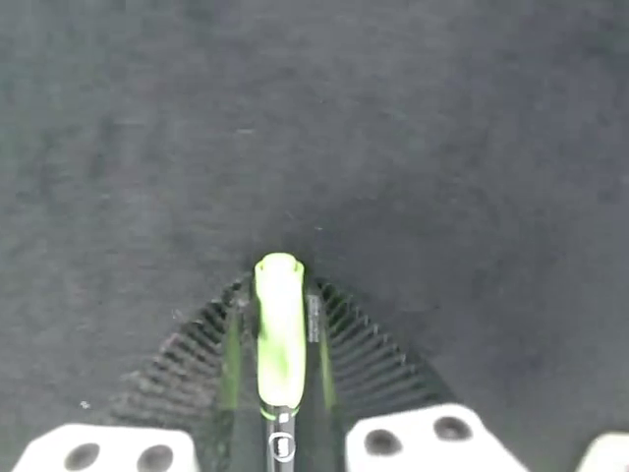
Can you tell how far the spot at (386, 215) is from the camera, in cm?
12.2
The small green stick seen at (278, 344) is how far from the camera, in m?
0.122
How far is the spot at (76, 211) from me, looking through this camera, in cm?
11.3
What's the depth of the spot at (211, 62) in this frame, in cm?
10.5
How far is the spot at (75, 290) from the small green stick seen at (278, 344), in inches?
2.2
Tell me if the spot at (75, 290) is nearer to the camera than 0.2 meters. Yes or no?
Yes.
